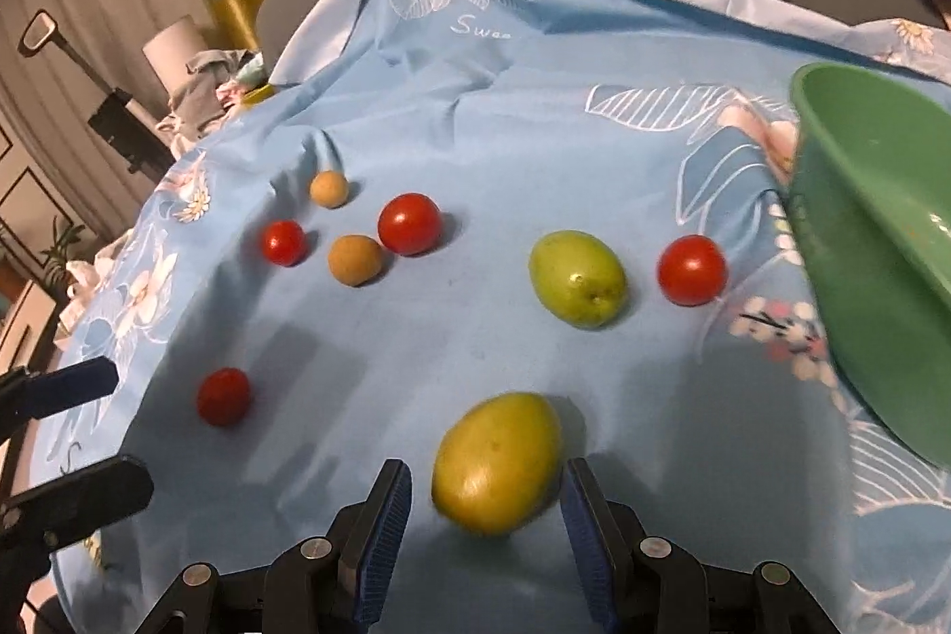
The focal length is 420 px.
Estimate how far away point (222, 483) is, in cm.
15.7
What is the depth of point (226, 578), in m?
0.066
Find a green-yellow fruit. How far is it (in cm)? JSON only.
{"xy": [496, 464], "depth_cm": 10.7}
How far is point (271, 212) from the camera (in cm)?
22.6
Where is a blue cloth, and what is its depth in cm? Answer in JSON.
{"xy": [538, 96], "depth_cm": 21.8}
